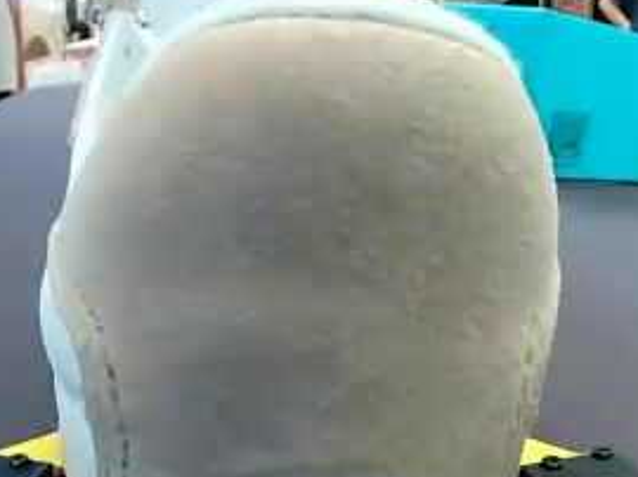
Less than 27 cm from the camera: is that where point (17, 315) is? True or false?
Answer: true
Can you see whether point (24, 152) or point (93, 1) is farther from the camera? Tell me briefly.
Answer: Point (93, 1), I'd say.
I'm trying to tell which is farther from the camera, point (239, 128) or point (8, 428). Tell me briefly.
Answer: Point (8, 428), it's more distant.
Could you estimate how far point (589, 86) is from the camera? Tell me briefly.
Answer: Looks like 36.0 cm.
distance from camera to point (10, 260)? Tell me briefly.
Answer: Its depth is about 23.0 cm.
